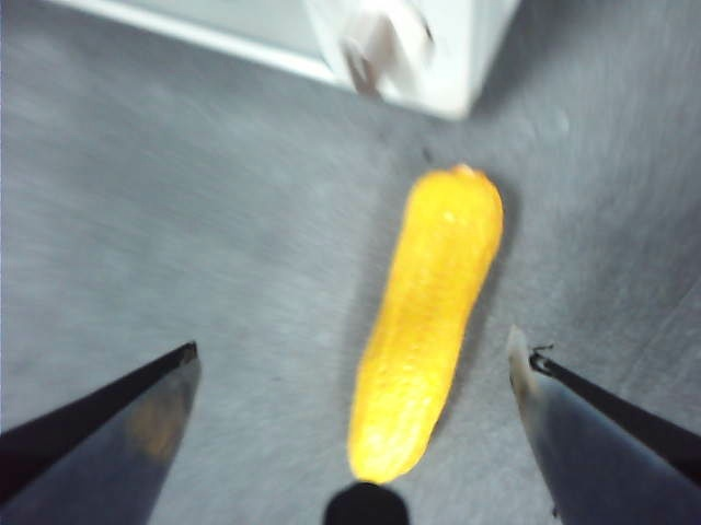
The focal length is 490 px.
According to the wrist camera, the glossy yellow ridged corn at (451, 230) sits relative to the claw's center line at 1.3 cm up.
Horizontally, the glossy yellow ridged corn at (451, 230) is offset from the gripper to the right.
